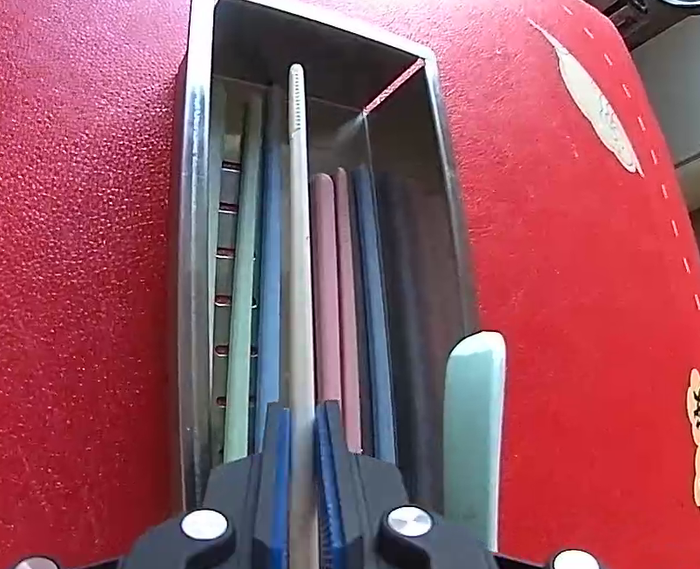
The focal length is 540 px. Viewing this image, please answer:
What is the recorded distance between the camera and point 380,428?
184 mm

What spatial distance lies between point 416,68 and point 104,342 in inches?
5.84

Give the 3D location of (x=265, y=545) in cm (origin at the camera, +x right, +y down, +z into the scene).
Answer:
(-1.2, 3.9, 7.3)

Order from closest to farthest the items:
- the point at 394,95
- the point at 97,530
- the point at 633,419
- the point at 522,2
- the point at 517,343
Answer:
the point at 97,530
the point at 394,95
the point at 517,343
the point at 633,419
the point at 522,2

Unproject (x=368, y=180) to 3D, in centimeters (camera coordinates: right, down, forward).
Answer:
(0.8, -4.1, 21.1)

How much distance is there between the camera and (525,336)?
0.804 feet

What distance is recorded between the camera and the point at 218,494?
89 millimetres

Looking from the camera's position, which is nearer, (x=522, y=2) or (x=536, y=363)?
(x=536, y=363)

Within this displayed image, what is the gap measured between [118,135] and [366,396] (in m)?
0.12

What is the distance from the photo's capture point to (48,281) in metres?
0.14

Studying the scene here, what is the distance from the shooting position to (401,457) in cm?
18.5

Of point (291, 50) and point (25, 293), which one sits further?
point (291, 50)

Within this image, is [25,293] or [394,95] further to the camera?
[394,95]

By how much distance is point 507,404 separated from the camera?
22.7 cm

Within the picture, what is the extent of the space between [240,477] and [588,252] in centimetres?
26.7

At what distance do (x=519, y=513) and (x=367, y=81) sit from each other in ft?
0.64

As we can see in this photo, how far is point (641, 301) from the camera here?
323mm

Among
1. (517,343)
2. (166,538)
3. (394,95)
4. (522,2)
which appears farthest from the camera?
(522,2)

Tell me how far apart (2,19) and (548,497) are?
306 millimetres

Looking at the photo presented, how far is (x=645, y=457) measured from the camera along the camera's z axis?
28.9 cm

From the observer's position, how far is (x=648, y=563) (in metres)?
0.27

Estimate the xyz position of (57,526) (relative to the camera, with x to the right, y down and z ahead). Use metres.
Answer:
(-0.080, 0.068, 0.122)
